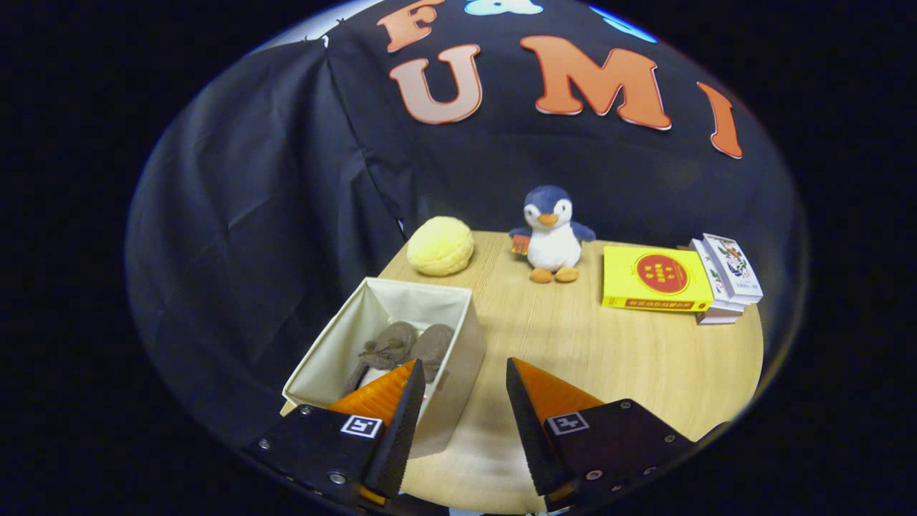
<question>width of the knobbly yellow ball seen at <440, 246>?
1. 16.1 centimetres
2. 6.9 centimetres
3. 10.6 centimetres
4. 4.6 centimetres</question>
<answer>1</answer>
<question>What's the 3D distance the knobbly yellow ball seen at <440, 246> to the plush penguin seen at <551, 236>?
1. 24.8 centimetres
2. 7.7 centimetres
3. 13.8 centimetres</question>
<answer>1</answer>
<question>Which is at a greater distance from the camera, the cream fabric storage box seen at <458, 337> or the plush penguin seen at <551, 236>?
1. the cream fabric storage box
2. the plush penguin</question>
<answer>2</answer>
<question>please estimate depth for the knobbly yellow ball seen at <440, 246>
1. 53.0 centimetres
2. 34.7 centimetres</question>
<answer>1</answer>
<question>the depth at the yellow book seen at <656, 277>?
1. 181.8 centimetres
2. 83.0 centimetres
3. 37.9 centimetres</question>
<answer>3</answer>
